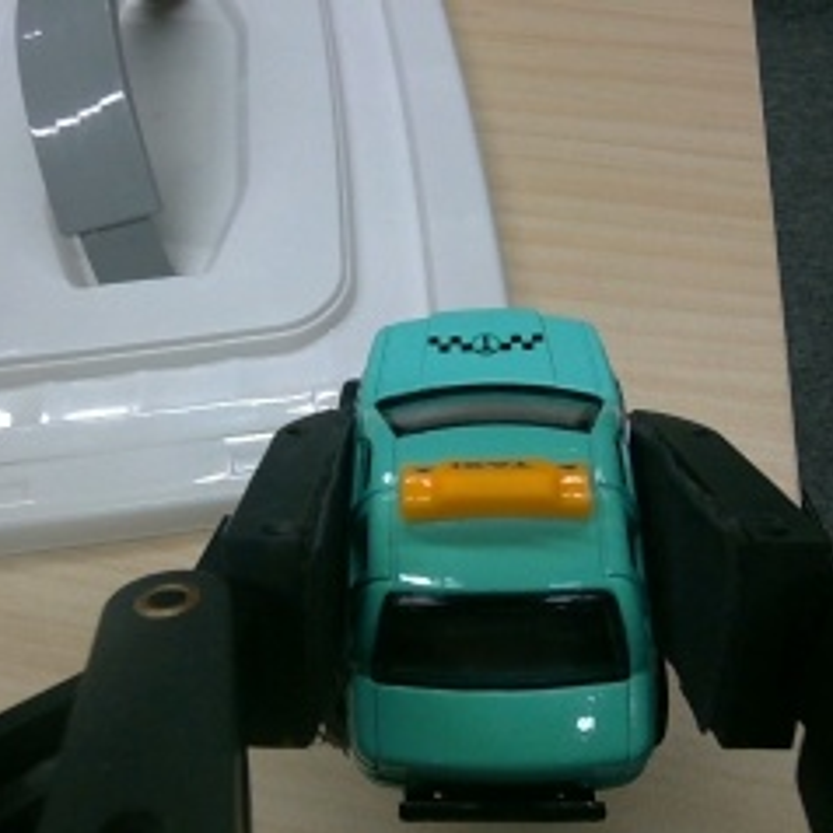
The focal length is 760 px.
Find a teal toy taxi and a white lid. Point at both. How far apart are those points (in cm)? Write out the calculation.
Teal toy taxi: pixel (491, 565), depth ≈ 8.2 cm
White lid: pixel (120, 295), depth ≈ 17.6 cm
Offset across the image ≈ 8.9 cm
Depth offset = 17.6 - 8.2 = 9.4 cm
Total distance = √(offset across the image² + depth offset²) = √(8.9² + 9.4²) = 12.9 cm
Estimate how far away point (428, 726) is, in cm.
7.8
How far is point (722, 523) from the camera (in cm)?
7.2
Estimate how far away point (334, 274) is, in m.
0.177
